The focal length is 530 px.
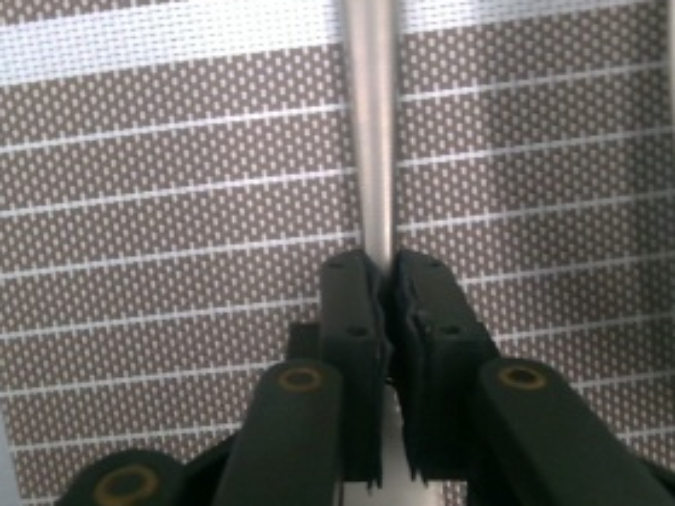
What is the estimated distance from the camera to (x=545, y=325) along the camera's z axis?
0.365 ft

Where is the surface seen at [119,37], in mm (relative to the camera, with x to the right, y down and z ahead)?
(-42, -42, 102)

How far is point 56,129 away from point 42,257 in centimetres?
2.7

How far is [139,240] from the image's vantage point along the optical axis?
0.354 ft

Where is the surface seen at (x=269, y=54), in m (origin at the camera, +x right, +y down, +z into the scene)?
(-0.013, -0.039, 0.103)

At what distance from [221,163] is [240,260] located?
2.0cm

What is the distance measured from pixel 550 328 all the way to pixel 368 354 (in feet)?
0.190

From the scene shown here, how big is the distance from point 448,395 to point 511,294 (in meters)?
0.045

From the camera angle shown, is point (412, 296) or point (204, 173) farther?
point (204, 173)

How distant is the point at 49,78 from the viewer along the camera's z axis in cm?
10.3

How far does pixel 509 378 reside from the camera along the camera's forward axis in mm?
66

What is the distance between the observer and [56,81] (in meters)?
0.103

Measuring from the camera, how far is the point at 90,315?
0.110 m

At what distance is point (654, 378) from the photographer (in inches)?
4.45

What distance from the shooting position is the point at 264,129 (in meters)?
0.105

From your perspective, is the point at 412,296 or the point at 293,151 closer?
the point at 412,296

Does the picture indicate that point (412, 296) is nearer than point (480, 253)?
Yes

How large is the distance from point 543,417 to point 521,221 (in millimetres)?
58

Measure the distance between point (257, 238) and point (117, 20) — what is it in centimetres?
5.0

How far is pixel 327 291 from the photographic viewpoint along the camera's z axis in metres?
0.082

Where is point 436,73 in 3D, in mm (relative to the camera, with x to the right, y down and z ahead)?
(19, -35, 104)
